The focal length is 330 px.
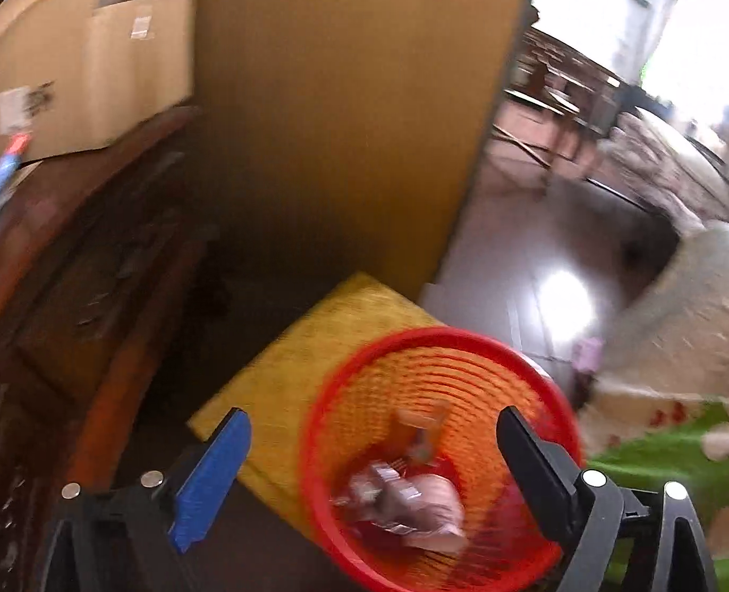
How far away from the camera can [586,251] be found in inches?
40.14

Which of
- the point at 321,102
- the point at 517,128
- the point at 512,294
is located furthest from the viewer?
the point at 517,128

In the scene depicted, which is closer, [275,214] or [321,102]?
[321,102]

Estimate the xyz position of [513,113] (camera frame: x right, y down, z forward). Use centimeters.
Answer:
(119.8, -152.8, 218.9)

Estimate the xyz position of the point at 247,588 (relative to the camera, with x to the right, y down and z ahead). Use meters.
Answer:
(-0.190, 0.448, 0.332)

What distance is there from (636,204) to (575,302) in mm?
1524

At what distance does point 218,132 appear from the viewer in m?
0.440

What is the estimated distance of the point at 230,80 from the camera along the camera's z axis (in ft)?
1.228

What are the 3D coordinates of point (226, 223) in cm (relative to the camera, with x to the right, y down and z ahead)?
(-26.4, -14.2, 58.0)

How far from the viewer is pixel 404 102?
1.270 feet

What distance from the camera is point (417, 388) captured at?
30.2 centimetres

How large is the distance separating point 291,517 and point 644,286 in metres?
1.423

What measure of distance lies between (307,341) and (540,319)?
621mm

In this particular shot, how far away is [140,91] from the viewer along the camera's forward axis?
26.3cm

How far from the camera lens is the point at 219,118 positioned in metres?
0.422

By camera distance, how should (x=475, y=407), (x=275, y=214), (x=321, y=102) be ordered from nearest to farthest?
(x=475, y=407)
(x=321, y=102)
(x=275, y=214)

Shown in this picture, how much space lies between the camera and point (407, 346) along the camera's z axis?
0.262 meters

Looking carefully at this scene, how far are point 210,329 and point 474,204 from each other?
0.913 m

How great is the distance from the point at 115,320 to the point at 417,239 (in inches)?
18.75

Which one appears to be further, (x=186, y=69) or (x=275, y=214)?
(x=275, y=214)

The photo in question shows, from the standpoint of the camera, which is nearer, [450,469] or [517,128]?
[450,469]

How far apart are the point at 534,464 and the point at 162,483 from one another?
98 millimetres

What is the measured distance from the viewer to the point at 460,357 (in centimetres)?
27.7
